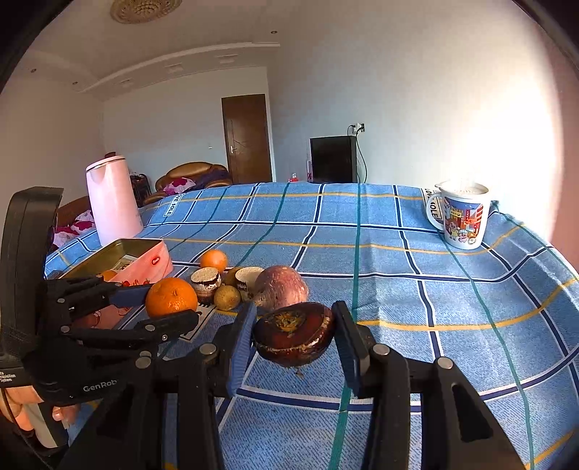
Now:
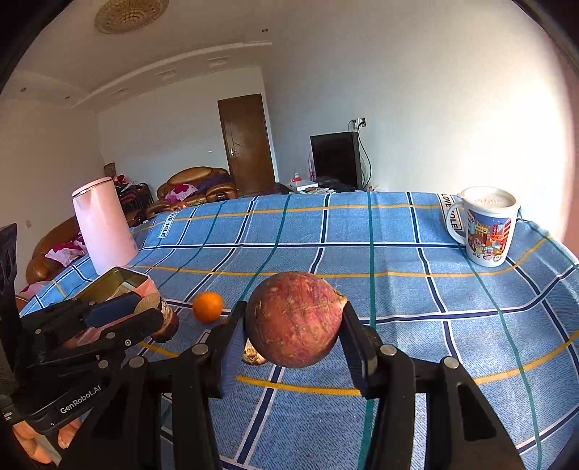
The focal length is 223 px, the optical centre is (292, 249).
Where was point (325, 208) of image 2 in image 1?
[319, 194]
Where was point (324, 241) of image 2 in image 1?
[317, 221]
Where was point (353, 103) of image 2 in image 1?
[353, 108]
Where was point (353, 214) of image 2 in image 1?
[344, 200]
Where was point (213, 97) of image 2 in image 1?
[218, 94]
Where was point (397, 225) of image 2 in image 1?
[382, 211]
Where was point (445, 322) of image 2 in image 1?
[419, 281]
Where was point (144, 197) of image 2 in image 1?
[142, 189]
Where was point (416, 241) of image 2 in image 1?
[399, 225]
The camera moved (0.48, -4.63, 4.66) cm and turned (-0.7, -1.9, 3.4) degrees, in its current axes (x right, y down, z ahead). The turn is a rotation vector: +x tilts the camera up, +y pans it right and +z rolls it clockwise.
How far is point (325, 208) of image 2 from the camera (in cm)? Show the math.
In image 1: (319, 194)
Lens distortion: small
With the camera's turn undone = (319, 194) rotated by (0.7, 1.9, -3.4) degrees = (323, 189)
Disparity in y = 189 − 208 = -19 px
Pixels from centre = 189 − 249 = -60 px
Depth = (focal length × move down − pixels from centre × move ahead) / disparity = (223 × (-4.63) − (-60) × 4.66) / (-19) = (-1032.49 − (-279.6)) / (-19) = -752.89 / (-19) = 39.6 cm
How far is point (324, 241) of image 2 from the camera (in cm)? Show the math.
In image 1: (317, 221)
Lens distortion: small
With the camera's turn undone = (317, 221) rotated by (0.7, 1.9, -3.4) degrees = (323, 216)
Disparity in y = 216 − 241 = -25 px
Pixels from centre = 216 − 249 = -33 px
Depth = (focal length × move down − pixels from centre × move ahead) / disparity = (223 × (-4.63) − (-33) × 4.66) / (-25) = (-1032.49 − (-153.78)) / (-25) = -878.71 / (-25) = 35.1 cm
